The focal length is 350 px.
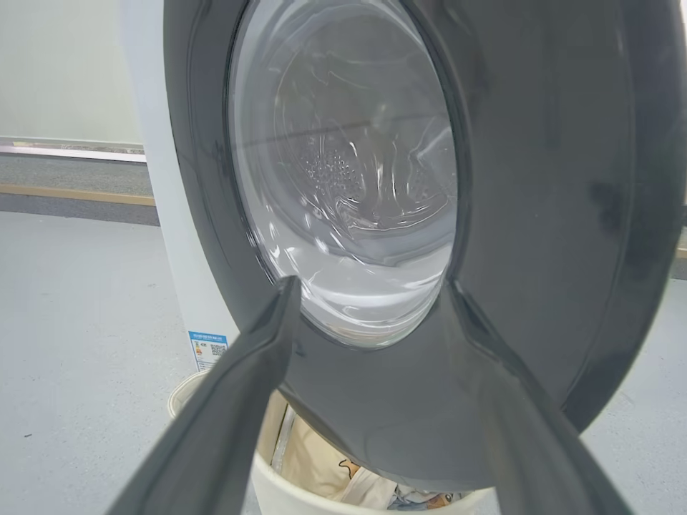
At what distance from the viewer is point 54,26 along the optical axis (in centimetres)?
121.1

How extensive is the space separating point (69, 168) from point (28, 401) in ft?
3.404

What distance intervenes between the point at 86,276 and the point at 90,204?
0.498 meters

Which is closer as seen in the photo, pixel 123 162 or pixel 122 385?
pixel 122 385

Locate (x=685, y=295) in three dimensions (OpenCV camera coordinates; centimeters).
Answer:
(104.7, 12.0, 97.0)

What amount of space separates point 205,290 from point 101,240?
3.044 feet

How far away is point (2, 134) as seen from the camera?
143.2cm

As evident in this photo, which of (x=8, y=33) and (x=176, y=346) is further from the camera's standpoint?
(x=8, y=33)

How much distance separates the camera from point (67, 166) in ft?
4.647

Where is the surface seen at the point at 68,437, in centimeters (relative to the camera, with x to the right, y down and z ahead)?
(-46.9, 30.7, 64.2)

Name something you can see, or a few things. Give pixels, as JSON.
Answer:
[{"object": "door", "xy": [554, 214]}]

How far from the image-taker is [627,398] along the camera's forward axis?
68.5 centimetres

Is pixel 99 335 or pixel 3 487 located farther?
pixel 99 335

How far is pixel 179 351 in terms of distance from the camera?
817 millimetres

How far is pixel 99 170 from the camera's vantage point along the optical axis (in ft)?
4.676

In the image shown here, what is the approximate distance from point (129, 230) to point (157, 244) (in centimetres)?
18.4

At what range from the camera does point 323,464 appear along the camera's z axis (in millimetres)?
438

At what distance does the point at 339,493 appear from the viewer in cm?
41.9
